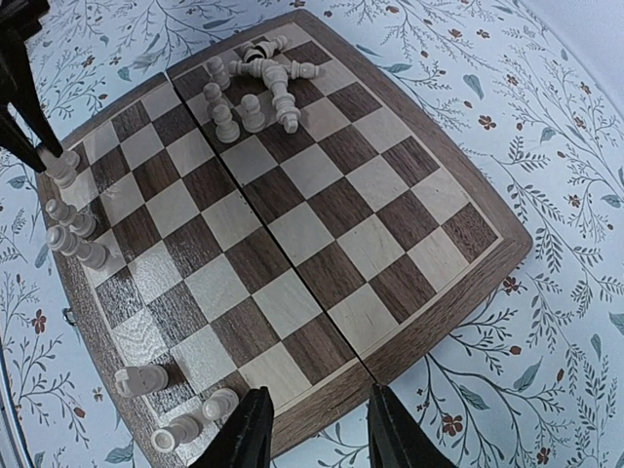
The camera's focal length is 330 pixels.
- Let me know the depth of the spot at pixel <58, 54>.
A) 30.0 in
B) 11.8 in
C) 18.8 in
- B)
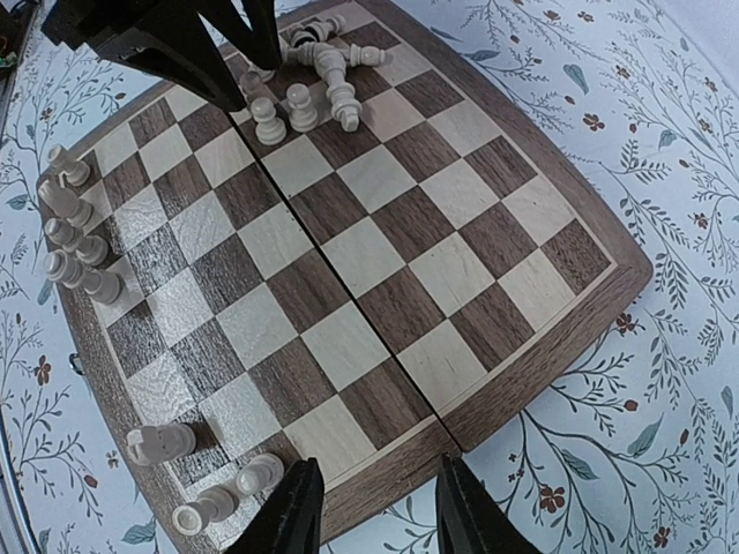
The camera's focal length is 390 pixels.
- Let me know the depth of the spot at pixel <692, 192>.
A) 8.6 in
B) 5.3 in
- A)
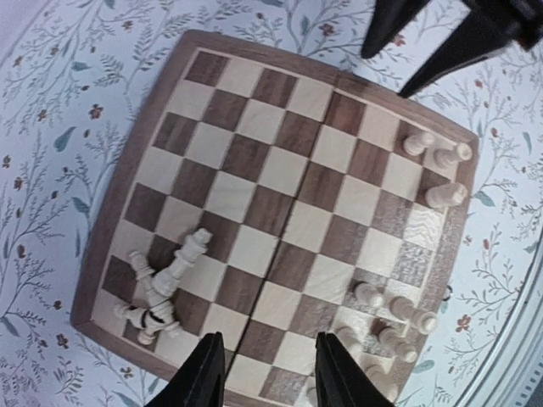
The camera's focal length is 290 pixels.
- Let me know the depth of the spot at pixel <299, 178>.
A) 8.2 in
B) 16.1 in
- A)
